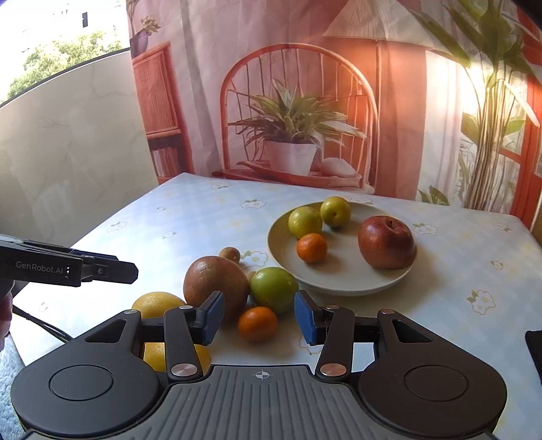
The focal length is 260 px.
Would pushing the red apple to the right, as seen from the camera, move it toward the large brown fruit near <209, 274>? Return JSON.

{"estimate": "no"}

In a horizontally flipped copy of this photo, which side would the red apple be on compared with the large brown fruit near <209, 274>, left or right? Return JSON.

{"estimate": "left"}

